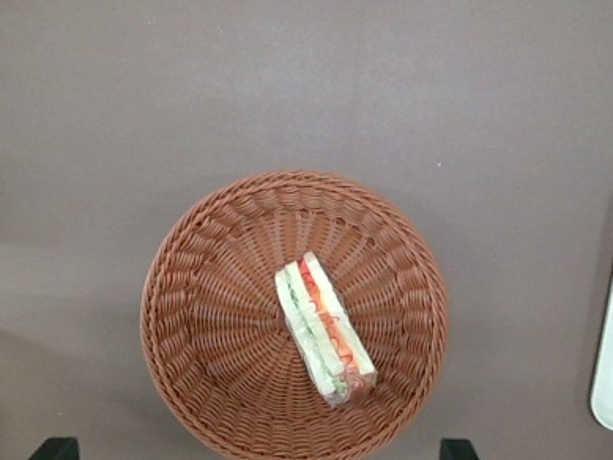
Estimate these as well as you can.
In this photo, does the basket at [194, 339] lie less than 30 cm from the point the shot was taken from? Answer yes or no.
No.
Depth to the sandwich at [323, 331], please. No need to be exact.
53 cm.
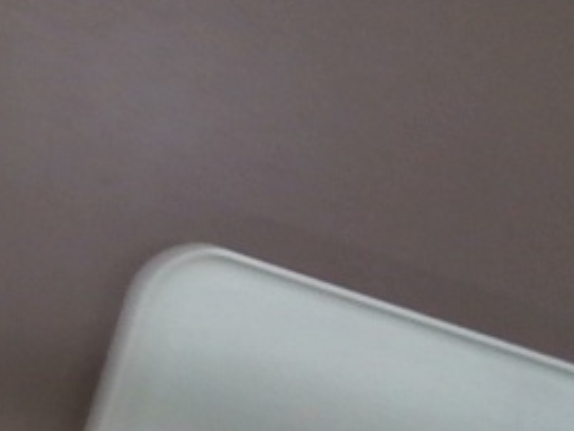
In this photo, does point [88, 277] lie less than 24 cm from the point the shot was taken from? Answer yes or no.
No.
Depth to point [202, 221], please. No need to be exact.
40 cm.
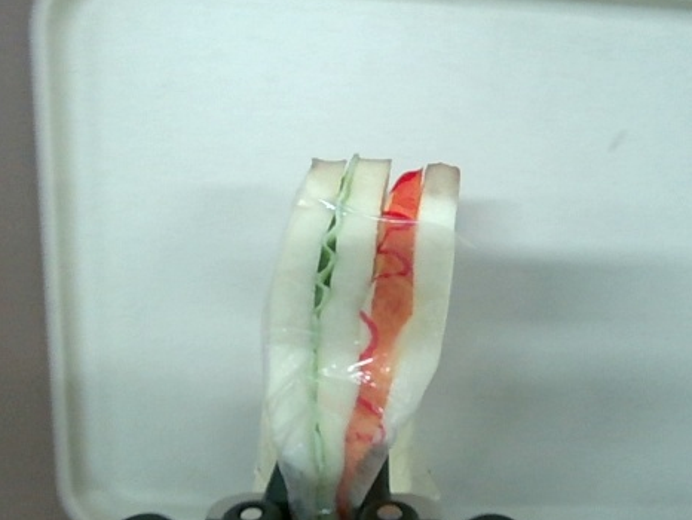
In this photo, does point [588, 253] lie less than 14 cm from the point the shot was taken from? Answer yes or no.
No.
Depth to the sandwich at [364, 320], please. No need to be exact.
13 cm.
